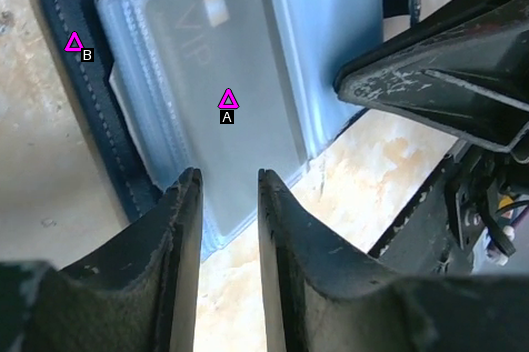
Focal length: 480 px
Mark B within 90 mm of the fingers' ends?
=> Yes.
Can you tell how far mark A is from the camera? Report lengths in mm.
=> 163
